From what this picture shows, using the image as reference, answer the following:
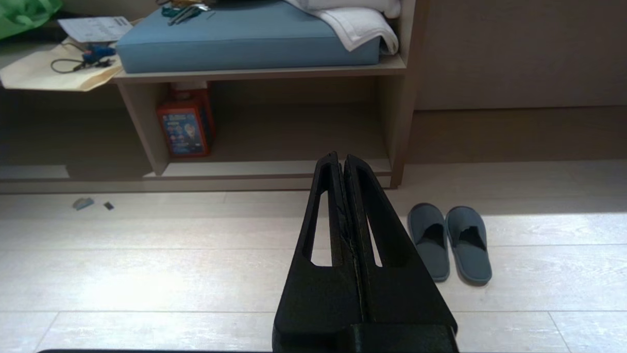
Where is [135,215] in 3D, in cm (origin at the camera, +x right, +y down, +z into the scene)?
(-58.1, 12.8, 108.9)

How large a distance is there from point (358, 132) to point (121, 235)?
87.6 cm

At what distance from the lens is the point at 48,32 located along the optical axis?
3.852 ft

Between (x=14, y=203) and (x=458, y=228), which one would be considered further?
(x=14, y=203)

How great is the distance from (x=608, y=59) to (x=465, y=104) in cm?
56.5

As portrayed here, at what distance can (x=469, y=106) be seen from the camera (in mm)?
1491

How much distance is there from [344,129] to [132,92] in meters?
0.72

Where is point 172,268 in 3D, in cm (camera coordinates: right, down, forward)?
(-39.0, 25.5, 92.7)

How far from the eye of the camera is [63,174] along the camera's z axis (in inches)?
45.66

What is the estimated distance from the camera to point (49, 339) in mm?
783

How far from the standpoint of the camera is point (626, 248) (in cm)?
90.5

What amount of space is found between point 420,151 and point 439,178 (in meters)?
0.16

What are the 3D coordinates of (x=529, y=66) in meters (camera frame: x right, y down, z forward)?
(0.905, -0.458, 1.364)

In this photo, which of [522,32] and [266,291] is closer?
[266,291]

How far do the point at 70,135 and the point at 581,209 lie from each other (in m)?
1.87

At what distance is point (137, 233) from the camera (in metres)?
1.03

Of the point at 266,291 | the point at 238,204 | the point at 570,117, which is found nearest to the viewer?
the point at 266,291

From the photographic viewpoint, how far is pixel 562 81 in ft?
4.60

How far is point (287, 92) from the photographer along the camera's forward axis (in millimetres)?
1447

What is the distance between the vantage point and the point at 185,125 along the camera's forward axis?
3.700 feet

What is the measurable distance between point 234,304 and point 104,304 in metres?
0.34

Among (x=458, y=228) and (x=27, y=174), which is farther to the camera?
(x=27, y=174)

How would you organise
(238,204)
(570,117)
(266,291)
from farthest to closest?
1. (570,117)
2. (238,204)
3. (266,291)
